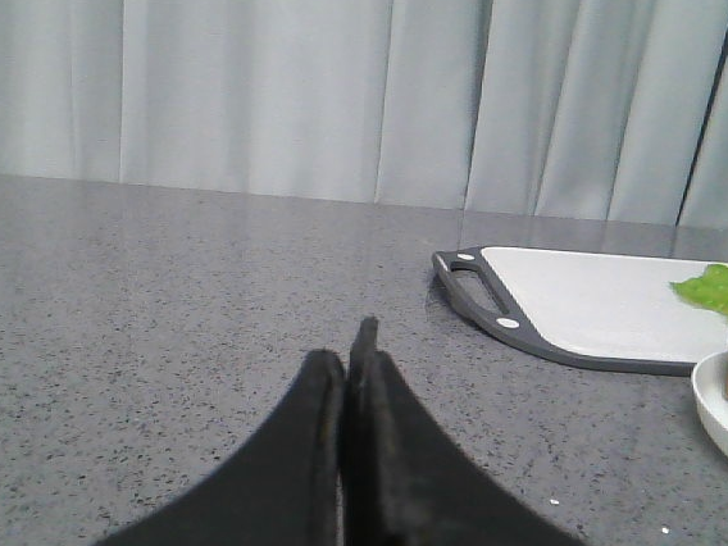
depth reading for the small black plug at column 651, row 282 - no small black plug visible
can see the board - Y
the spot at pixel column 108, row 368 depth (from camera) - 13.6in
